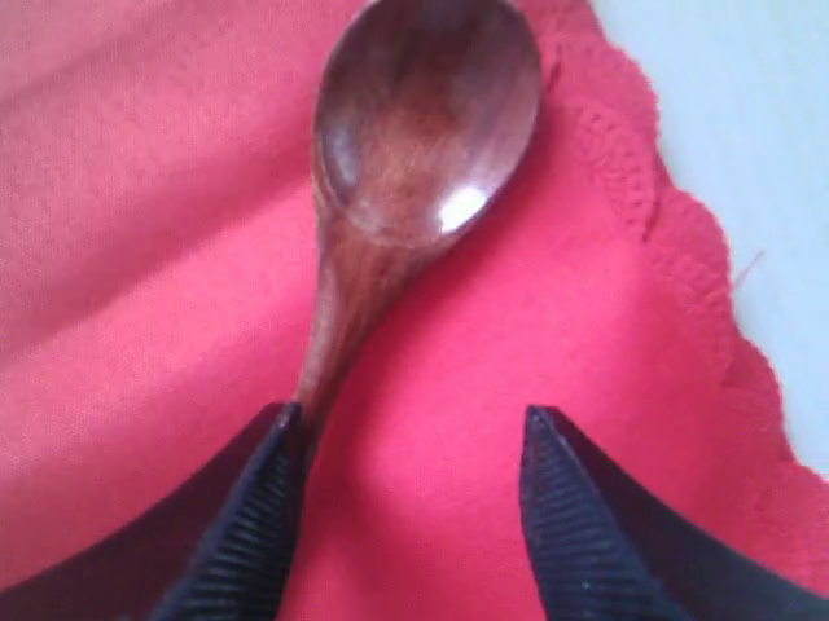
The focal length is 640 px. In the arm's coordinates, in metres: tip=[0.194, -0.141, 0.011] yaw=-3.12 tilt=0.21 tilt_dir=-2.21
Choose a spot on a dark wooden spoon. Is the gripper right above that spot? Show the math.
Dark wooden spoon: pixel (417, 130)
Going straight down, the gripper lands at: (407, 410)
Offset right in the picture ≈ 0.002 m
Offset up in the picture ≈ 0.060 m
Picture right, in the arm's axes = (cos(yaw), sin(yaw)) = (cos(-3.12), sin(-3.12)) = (-1.000, -0.022)
Picture up, in the arm's axes = (-sin(yaw), cos(yaw)) = (0.022, -1.000)
Move = offset right × picture right + offset up × picture up = 0.002 × (-1.000, -0.022) + 0.060 × (0.022, -1.000) = (-0.001, -0.060) m
New position = tip + move = (0.194, -0.141) + (-0.001, -0.060) = (0.193, -0.201) m
Length of the move = √((-0.001)² + (-0.060)²) = 0.060 m
Lined up (within 0.02 m)? 0.060 ≥ 0.02, so no
